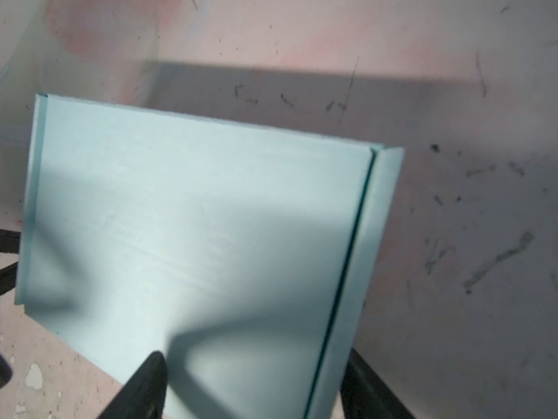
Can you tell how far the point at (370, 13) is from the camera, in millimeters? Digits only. 133
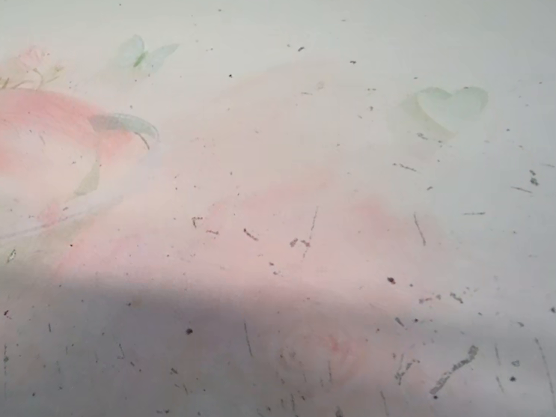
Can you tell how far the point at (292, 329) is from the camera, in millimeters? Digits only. 241
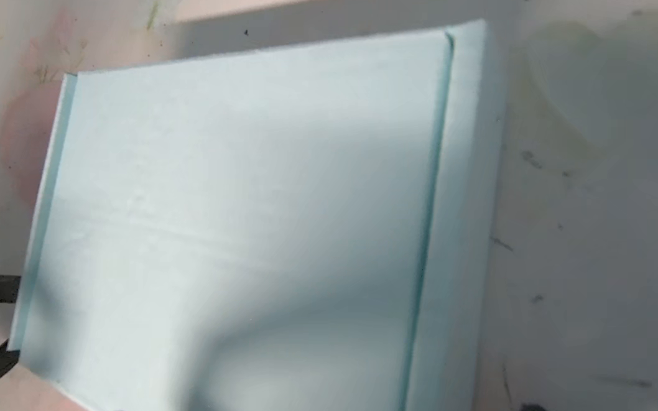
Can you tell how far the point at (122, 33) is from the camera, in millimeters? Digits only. 225
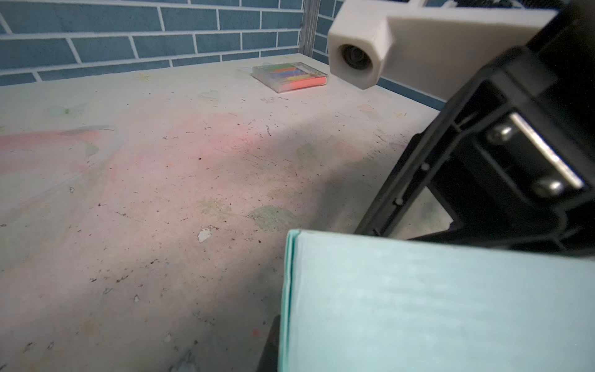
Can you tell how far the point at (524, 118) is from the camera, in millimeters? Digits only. 67
